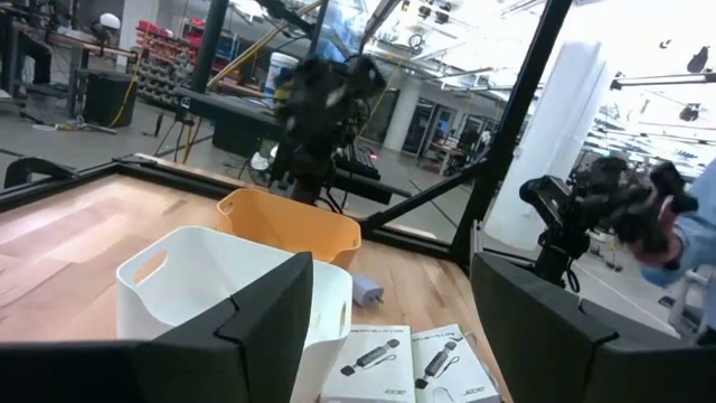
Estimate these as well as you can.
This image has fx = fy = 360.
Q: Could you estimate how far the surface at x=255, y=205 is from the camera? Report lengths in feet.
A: 1.9
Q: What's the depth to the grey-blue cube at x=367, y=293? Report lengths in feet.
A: 1.7
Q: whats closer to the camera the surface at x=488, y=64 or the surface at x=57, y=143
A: surface at x=57, y=143
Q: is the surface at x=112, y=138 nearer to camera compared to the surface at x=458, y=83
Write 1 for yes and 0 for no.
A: 1
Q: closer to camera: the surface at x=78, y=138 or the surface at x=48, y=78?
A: surface at x=78, y=138
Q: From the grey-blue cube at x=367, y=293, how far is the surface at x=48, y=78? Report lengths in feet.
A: 14.5
